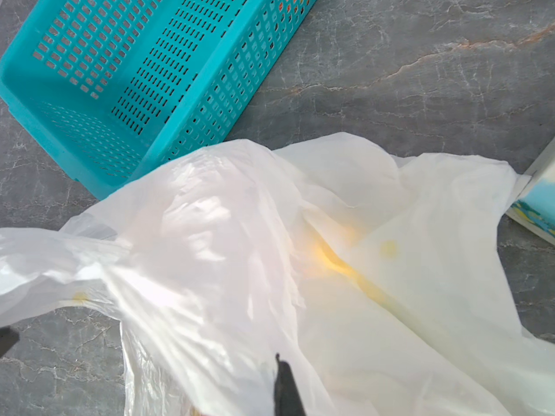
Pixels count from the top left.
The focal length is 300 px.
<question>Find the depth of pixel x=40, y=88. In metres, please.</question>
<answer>Depth: 0.342 metres.</answer>
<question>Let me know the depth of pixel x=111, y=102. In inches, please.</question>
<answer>I'd estimate 15.8 inches.</answer>
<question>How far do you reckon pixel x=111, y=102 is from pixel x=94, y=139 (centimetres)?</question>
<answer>Estimated: 11.4 centimetres.</answer>
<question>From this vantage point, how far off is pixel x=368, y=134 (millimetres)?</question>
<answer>Its depth is about 289 millimetres.</answer>
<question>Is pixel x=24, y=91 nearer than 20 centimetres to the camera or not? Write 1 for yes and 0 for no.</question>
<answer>0</answer>
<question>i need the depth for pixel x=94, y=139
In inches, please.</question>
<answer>I'd estimate 12.4 inches.</answer>
